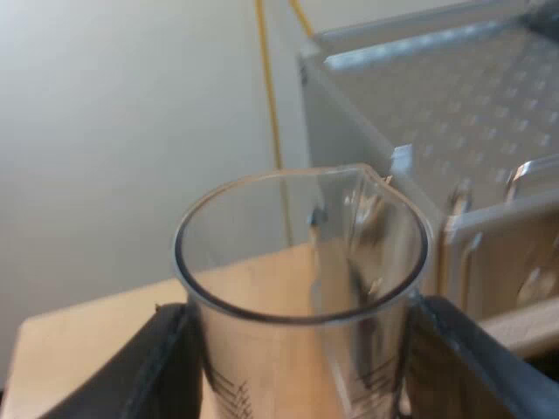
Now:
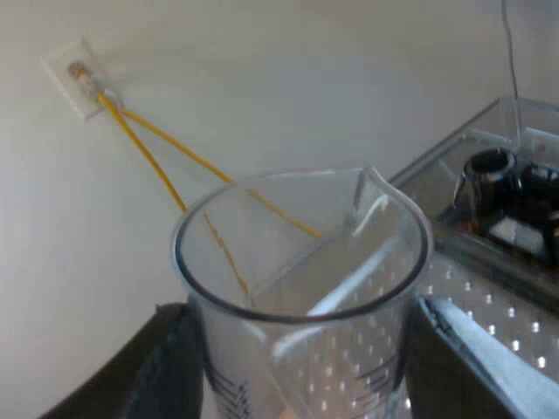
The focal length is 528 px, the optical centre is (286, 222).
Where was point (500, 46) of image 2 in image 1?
out of view
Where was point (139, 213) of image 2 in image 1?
[218, 48]
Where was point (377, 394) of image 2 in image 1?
moved
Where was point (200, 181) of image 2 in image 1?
[286, 43]
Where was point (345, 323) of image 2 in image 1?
moved
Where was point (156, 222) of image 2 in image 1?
[231, 64]
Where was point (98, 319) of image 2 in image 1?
[144, 133]
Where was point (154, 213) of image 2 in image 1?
[232, 54]
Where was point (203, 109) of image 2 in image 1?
out of view
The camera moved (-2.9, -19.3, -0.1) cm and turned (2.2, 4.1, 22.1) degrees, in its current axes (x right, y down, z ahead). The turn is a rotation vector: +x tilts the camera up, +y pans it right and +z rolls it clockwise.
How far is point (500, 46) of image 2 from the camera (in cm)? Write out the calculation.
In image 1: out of view, so can't triangulate
Estimated depth ≈ 138.2 cm
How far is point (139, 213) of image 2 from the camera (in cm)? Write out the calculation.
In image 1: (218, 48)
Lens distortion: small
With the camera's turn undone = (218, 48) rotated by (-2.2, -4.1, -22.1) degrees = (124, 113)
Disparity in y = 113 - 213 = -100 px
Pixels from centre = 113 - 222 = -109 px
Depth = (focal length · move down - pixels from centre · move ahead) / disparity = (528 · (-19.3) - (-109) · (-0.1)) / (-100) = (-10190.4 - 10.9) / (-100) = -10201.3 / (-100) = 102.0 cm
